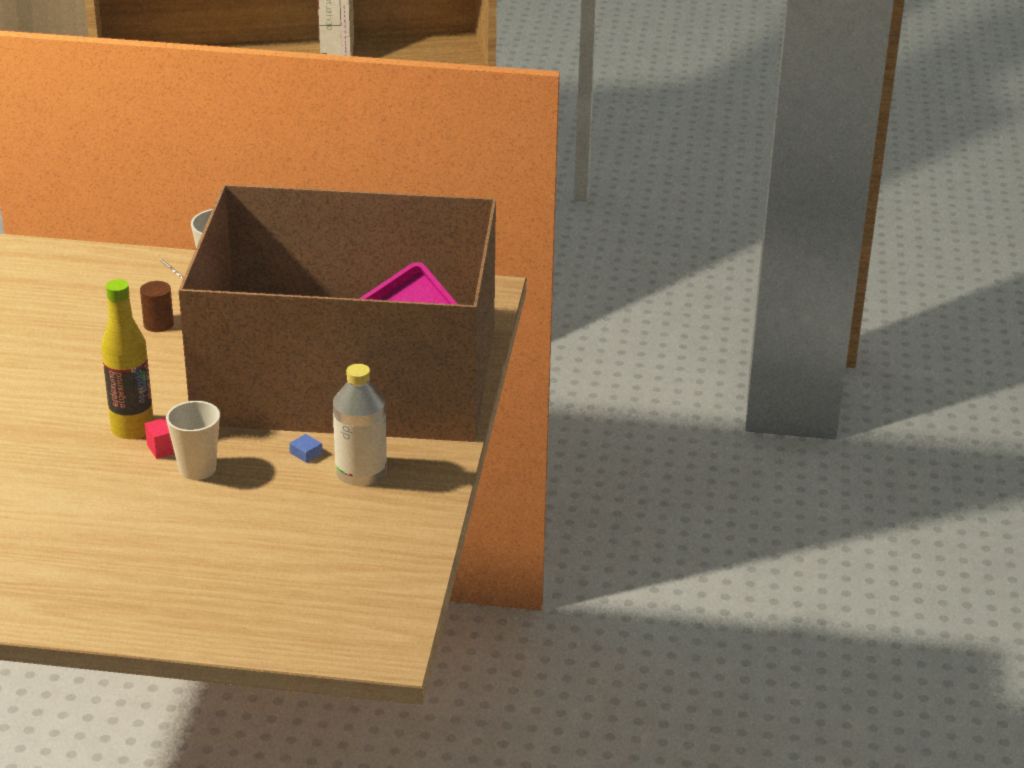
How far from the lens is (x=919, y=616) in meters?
3.911

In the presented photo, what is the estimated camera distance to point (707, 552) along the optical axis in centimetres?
406.5

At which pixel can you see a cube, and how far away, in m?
(159, 438), 2.717 m

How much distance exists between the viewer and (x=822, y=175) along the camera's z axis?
4046 mm

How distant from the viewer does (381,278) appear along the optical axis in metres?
2.989

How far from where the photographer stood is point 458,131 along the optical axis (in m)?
3.351

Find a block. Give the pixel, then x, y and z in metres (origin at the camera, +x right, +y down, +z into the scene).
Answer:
(305, 448), at (-0.281, 0.088, 2.728)

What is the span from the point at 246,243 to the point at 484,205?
0.364 m

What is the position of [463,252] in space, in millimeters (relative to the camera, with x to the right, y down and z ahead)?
(-71, -194, 2953)

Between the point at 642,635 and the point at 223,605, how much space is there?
4.964ft

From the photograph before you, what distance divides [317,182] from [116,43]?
406 millimetres

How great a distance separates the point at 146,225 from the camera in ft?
11.604

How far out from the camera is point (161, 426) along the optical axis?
2.733 metres

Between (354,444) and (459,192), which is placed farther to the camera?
(459,192)

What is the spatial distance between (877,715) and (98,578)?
1699 millimetres

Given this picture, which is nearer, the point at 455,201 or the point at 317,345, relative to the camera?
the point at 317,345

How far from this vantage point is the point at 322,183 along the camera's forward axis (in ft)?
11.291

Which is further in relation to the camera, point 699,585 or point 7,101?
point 699,585

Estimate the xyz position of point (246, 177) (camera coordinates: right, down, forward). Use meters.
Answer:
(-0.458, -0.356, 3.455)
